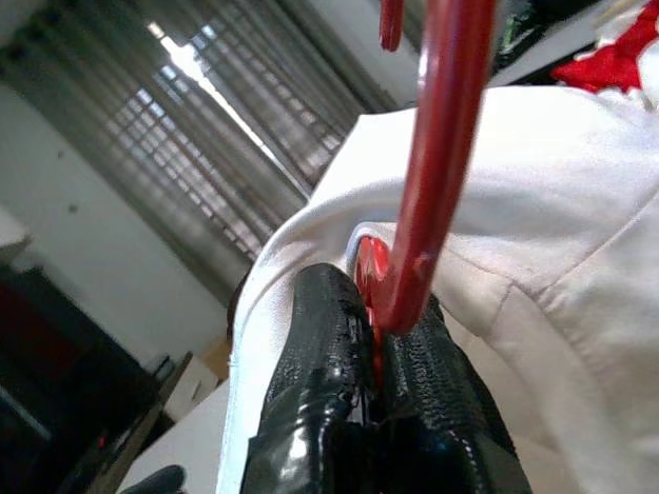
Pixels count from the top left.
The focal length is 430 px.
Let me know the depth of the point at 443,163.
approx. 0.064 m
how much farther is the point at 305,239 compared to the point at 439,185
approx. 0.066 m
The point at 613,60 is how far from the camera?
approx. 0.685 m
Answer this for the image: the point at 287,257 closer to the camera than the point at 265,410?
no
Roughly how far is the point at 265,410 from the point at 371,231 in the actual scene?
approx. 0.055 m
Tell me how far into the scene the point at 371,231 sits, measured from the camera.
approx. 0.105 m
